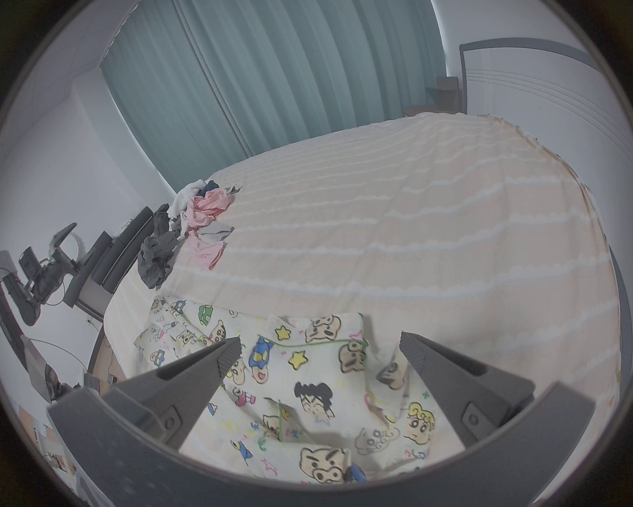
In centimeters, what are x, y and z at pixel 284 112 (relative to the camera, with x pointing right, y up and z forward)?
(-25.2, 111.5, 110.2)

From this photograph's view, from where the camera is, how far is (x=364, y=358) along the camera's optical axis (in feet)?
0.543

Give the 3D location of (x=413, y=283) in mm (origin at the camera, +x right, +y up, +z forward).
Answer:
(135, -42, 217)

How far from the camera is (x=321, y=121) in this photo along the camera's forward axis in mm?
1126

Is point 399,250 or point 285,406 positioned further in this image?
point 399,250

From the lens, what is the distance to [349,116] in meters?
1.056

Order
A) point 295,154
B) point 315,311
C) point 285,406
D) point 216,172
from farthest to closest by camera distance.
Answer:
point 216,172
point 295,154
point 315,311
point 285,406

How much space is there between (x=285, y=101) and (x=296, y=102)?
0.091 m

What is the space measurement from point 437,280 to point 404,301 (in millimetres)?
56

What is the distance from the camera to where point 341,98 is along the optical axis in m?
0.956

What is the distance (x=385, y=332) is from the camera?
0.194 m

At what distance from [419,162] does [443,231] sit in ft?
0.815

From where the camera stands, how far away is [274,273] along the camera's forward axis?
320mm

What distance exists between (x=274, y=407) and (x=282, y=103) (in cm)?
163.2

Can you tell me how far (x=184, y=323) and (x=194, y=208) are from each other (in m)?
0.465

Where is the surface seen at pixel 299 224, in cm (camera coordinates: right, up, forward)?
(-4.0, 6.7, 39.4)

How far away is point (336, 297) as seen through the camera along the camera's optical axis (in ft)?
0.819

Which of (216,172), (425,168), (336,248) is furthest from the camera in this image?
(216,172)

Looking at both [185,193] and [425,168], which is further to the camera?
[185,193]

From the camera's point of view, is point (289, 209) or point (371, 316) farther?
point (289, 209)

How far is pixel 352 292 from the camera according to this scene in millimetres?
244

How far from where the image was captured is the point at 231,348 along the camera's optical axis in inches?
3.05

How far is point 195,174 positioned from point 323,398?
243.9cm
